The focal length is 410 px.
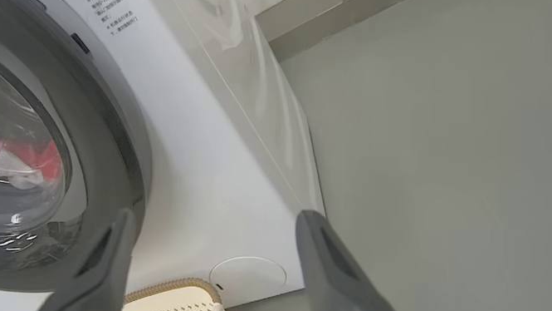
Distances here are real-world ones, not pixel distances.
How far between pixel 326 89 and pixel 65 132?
0.737 metres

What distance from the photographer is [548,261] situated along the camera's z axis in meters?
0.507

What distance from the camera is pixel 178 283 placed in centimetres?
54.5

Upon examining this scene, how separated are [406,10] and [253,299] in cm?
84.1

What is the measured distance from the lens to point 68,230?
1.538ft

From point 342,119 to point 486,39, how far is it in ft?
0.983

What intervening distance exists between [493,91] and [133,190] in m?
0.631

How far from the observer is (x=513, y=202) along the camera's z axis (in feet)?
1.917

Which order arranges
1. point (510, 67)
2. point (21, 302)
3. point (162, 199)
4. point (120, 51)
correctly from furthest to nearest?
point (510, 67) > point (21, 302) > point (162, 199) > point (120, 51)

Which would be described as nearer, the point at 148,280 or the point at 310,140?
the point at 148,280

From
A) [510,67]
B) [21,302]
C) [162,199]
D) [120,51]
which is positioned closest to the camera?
[120,51]

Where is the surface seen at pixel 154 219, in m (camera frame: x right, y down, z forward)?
(-0.150, 0.079, 0.486)

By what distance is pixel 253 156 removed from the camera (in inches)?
17.28

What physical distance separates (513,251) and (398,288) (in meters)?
0.140

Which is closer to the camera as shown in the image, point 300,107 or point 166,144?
point 166,144

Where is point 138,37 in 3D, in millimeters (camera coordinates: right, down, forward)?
(-120, -103, 349)

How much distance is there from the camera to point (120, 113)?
1.146ft

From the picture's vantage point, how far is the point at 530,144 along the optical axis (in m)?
0.641

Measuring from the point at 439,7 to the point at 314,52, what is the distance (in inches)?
12.40

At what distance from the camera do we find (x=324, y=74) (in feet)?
3.542

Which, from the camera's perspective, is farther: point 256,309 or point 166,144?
point 256,309

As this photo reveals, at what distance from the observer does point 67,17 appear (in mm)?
344

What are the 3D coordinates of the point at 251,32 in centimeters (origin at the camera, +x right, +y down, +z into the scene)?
(-4.4, -20.6, 70.9)
